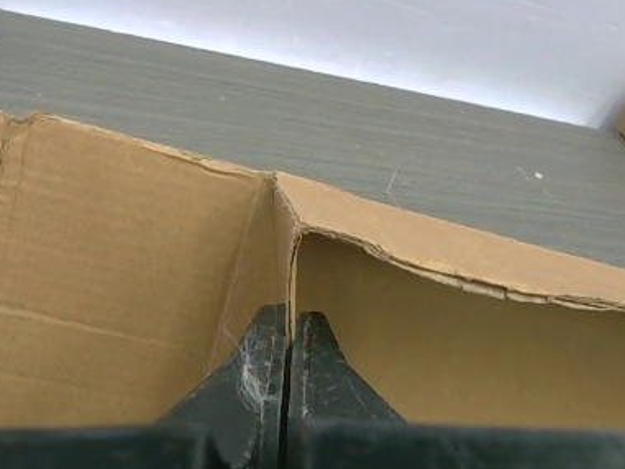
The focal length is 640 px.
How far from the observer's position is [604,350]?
0.638ft

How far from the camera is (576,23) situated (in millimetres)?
632

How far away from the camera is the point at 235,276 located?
181 millimetres

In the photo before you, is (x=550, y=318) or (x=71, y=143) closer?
(x=71, y=143)

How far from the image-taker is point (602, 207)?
0.571 m

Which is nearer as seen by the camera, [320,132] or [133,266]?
[133,266]

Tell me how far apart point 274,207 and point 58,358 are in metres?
0.080

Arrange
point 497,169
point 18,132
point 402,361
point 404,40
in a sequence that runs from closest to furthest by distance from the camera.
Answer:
1. point 18,132
2. point 402,361
3. point 497,169
4. point 404,40

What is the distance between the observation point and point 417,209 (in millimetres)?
473

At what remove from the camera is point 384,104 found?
1.889 feet

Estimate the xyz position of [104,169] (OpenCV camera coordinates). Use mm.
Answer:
(-54, -17, 166)

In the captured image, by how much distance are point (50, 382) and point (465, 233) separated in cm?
12.6

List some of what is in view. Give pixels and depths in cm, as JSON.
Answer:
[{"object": "raised wall", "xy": [95, 261], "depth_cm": 17.4}]

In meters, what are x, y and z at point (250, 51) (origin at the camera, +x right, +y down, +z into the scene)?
(-0.056, -0.163, 0.575)

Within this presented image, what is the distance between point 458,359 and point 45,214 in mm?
123

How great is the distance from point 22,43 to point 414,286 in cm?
39.8

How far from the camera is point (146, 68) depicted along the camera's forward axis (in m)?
0.487

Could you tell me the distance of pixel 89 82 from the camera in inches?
17.66
